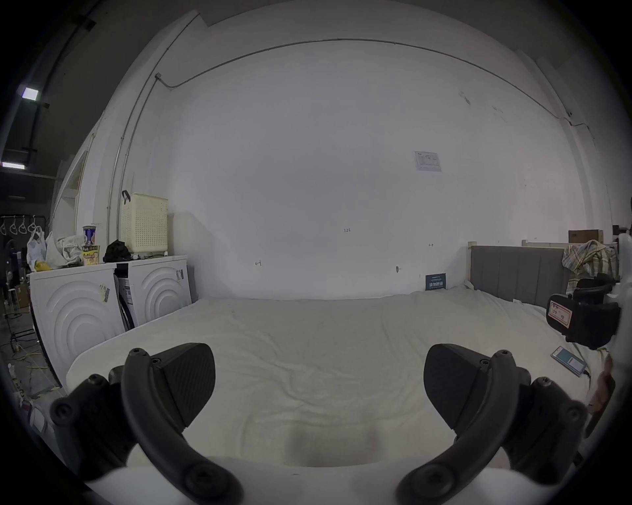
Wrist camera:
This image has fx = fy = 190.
Input: depth from camera for the spot at (237,362)
Roughly is fine. Reply in plain English.
Output: I'd say 0.5 m.
Input: Could you estimate how far the spot at (376,161) is from the camera? Roughly is fine. Reply in plain English.
Output: Approximately 1.2 m.
Input: Does the spot at (288,285) lie beyond 3 m of the camera?
Output: No.
Input: At what distance from the camera does the spot at (367,220) appear? Roughly is fine. Reply in plain English.
Output: About 1.2 m.
